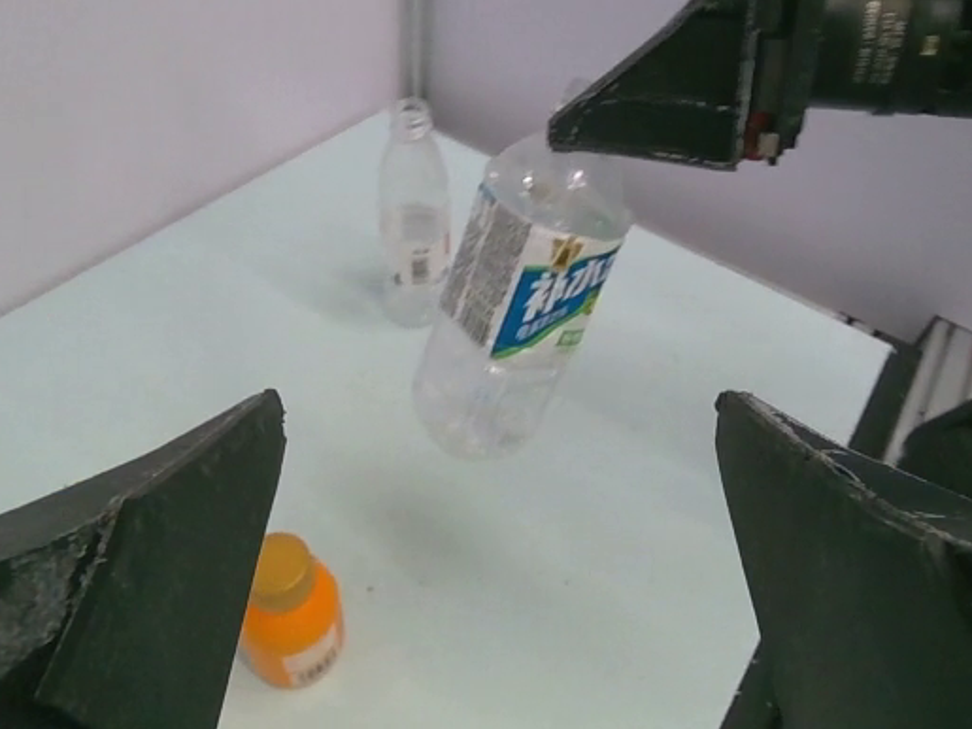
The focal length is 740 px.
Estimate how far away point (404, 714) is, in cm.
47.7
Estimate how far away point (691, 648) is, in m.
0.526
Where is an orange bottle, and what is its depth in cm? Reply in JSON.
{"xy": [293, 633], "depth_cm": 43.2}
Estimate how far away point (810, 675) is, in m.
0.104
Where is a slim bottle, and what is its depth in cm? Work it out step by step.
Position in the image: (414, 186)
Endpoints: (380, 212), (448, 212)
Size in pixels = 448 - 380 = 68 px
Real size ≈ 5.9 cm
Depth = focal length · real size / size in pixels = 740 · 5.9 / 68 = 64.2 cm
